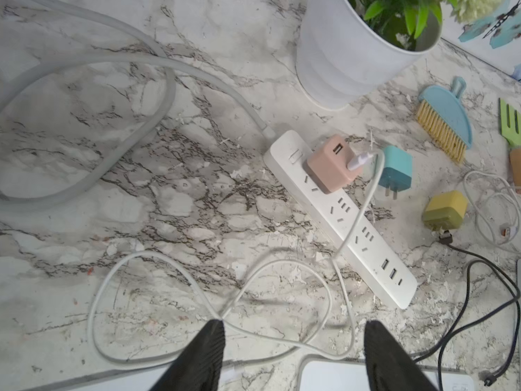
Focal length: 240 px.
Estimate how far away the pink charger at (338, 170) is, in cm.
20.9
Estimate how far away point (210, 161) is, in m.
0.238
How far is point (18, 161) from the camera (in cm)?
18.3
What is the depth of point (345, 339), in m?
0.255
